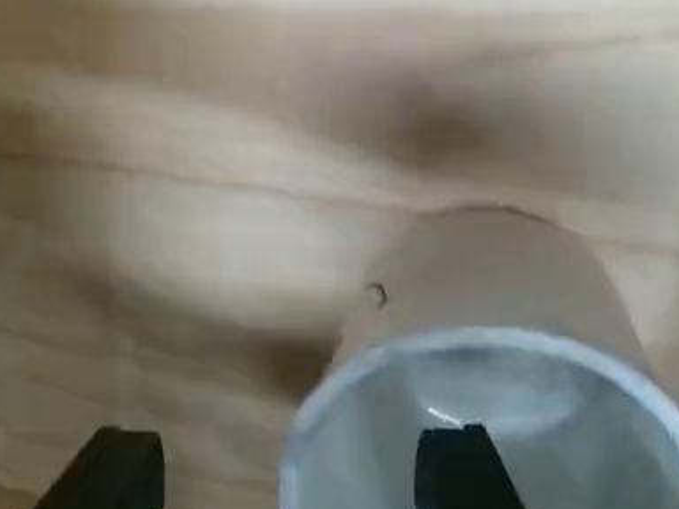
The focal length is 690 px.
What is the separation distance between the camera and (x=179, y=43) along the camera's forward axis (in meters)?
0.211

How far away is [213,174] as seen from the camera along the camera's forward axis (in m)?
0.227

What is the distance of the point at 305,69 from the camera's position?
207 millimetres

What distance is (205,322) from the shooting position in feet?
0.826

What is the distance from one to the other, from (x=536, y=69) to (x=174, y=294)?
0.145 meters

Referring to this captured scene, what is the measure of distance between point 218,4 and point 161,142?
49 millimetres

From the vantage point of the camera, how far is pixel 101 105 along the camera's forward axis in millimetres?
225

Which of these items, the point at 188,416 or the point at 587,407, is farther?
the point at 188,416

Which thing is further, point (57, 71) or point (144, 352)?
point (144, 352)

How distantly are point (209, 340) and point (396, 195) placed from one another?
91 millimetres

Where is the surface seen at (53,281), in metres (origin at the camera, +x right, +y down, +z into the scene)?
(-0.107, 0.010, 0.257)

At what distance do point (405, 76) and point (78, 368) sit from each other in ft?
0.564

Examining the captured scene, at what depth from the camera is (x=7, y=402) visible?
28.6 cm

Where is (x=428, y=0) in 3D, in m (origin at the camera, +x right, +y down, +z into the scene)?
(0.025, -0.073, 0.193)

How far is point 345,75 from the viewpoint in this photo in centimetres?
20.6

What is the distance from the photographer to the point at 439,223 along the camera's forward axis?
0.695 ft

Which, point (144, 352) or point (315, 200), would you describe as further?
point (144, 352)
